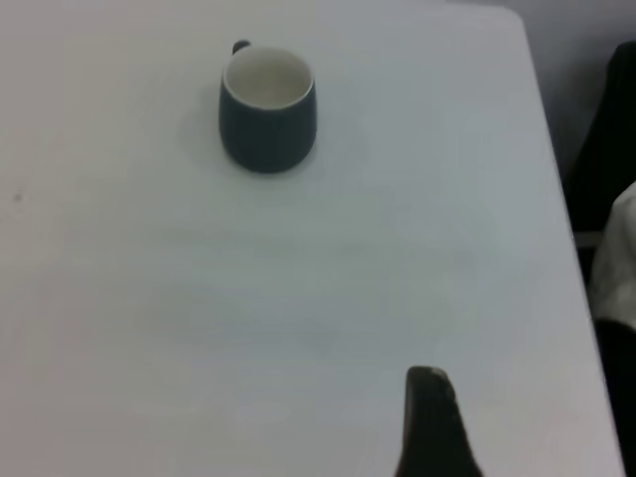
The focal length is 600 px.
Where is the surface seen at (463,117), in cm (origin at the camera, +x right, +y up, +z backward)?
(15.9, 13.3, -64.0)

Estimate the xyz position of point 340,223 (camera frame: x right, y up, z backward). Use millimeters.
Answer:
(26, 19, -563)

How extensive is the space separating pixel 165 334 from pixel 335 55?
366mm

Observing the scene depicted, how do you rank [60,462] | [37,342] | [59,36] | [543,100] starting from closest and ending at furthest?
[60,462] → [37,342] → [59,36] → [543,100]

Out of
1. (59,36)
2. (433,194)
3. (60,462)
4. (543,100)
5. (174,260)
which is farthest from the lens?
(543,100)

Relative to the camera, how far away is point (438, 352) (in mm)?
505

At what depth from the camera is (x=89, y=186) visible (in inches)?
22.15

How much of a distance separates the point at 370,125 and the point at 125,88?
25.4 centimetres

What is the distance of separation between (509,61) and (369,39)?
16.0cm

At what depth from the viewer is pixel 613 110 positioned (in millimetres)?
793

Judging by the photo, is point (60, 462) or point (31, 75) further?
point (31, 75)

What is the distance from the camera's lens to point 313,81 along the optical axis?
0.55 meters

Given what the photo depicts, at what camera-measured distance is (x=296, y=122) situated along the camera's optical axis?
54.4cm

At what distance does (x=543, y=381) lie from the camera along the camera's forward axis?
0.50 metres

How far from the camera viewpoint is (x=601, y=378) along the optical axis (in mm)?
505

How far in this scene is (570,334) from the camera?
523 millimetres

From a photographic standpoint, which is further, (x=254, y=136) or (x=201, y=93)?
(x=201, y=93)

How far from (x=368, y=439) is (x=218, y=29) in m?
0.47

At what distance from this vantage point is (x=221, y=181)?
0.58 metres

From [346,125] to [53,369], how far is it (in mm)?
356

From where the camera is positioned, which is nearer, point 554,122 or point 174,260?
point 174,260

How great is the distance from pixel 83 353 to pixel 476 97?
0.47 metres

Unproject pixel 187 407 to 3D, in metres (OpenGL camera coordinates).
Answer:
(-0.096, -0.126, -0.466)
